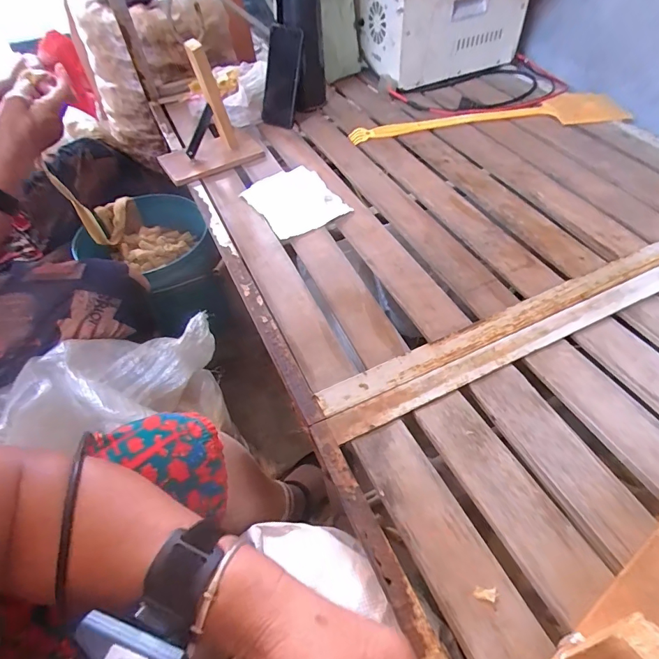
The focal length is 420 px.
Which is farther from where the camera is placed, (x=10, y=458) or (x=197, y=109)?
(x=197, y=109)

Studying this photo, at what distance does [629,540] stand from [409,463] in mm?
185

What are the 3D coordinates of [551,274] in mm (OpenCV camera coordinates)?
(293, -73, 548)

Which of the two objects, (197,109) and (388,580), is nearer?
(388,580)

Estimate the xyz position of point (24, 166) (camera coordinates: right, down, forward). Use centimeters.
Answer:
(-44.4, -23.7, 60.4)

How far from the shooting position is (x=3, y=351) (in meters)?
0.578

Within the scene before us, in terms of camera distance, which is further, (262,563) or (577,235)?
(577,235)

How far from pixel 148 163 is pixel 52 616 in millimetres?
943

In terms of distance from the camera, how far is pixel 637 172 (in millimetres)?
681

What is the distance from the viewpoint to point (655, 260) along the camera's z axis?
0.550m

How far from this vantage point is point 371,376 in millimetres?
470

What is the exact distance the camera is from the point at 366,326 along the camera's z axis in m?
0.525

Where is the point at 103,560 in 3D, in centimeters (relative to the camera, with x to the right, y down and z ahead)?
(-13.6, 13.9, 25.0)

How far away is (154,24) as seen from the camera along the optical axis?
2.730 ft

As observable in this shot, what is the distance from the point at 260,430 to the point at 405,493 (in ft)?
1.566

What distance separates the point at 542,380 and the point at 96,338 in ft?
1.879

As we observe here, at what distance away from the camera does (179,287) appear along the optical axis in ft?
2.440

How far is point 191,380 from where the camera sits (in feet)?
2.162

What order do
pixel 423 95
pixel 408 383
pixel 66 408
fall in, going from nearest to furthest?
pixel 408 383 → pixel 66 408 → pixel 423 95

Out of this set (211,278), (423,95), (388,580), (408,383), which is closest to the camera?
(388,580)

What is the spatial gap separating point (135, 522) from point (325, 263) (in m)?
0.416

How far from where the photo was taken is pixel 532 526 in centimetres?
35.4

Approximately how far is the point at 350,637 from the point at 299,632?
0.028m
